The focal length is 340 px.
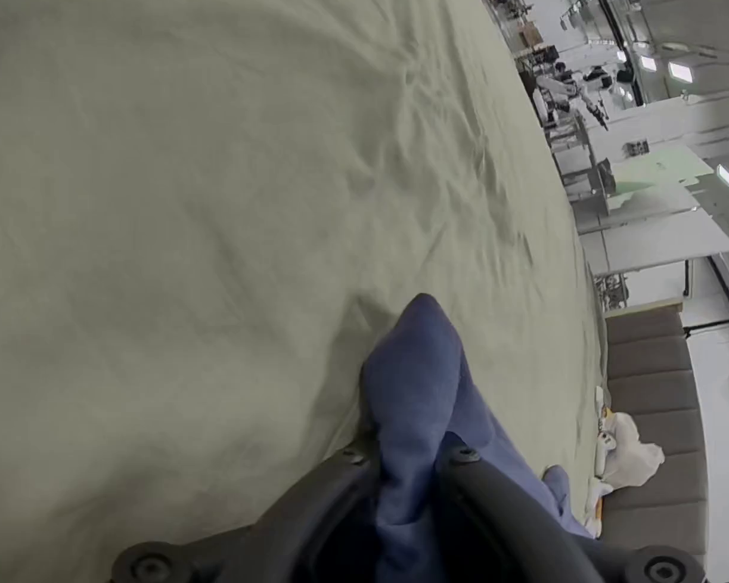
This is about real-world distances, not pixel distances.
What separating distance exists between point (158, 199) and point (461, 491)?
10.0 cm

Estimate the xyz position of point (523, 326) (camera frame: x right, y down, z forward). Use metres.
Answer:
(0.135, 0.031, 0.267)

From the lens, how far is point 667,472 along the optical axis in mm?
616

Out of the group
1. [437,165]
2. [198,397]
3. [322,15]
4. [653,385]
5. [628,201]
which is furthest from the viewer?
[628,201]

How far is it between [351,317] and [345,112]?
0.085 meters

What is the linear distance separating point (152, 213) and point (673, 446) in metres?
1.236

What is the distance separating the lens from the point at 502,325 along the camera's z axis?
225 millimetres

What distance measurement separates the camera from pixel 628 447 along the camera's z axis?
646 mm

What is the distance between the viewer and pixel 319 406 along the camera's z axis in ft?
0.320

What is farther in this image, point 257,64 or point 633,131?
point 633,131

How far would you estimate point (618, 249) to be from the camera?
8.428 feet

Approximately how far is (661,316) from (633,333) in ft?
0.478

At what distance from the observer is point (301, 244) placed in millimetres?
103

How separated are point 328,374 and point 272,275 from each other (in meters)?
0.034

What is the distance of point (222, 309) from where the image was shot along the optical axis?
80 millimetres

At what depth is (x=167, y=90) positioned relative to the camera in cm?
7.2

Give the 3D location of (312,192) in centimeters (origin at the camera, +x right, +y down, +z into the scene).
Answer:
(-1.8, -3.3, 10.9)

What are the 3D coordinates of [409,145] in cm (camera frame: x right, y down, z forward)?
(2.2, -7.6, 16.5)

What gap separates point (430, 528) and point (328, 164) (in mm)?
121

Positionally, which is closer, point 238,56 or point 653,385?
point 238,56

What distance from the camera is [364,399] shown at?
11.0 cm

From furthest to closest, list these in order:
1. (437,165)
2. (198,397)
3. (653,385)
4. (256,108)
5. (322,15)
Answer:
(653,385) > (437,165) > (322,15) > (256,108) > (198,397)

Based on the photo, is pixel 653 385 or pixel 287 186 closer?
pixel 287 186
